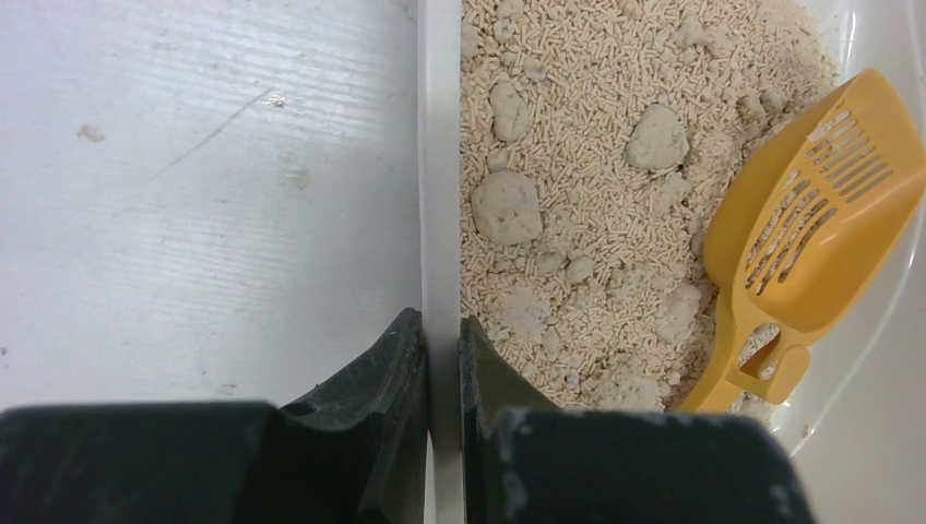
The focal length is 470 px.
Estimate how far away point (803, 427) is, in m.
0.289
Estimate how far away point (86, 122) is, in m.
0.180
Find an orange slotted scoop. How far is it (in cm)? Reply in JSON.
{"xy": [818, 206], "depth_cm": 22.6}
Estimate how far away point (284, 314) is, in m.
0.216
